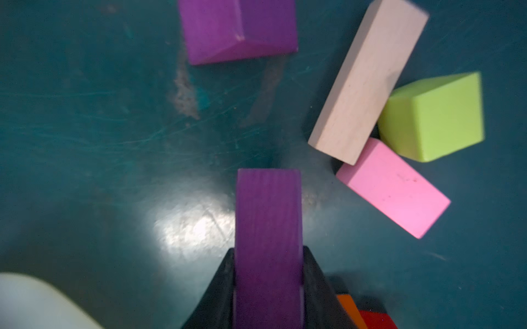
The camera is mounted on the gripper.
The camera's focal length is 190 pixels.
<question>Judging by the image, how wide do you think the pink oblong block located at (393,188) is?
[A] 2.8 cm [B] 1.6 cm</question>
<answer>A</answer>
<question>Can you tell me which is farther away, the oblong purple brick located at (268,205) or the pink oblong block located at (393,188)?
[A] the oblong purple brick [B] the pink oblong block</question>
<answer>B</answer>
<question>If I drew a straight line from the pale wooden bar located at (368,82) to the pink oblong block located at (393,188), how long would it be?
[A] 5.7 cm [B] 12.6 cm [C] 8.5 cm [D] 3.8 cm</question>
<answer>A</answer>
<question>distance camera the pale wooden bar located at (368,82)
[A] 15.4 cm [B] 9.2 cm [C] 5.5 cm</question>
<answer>B</answer>
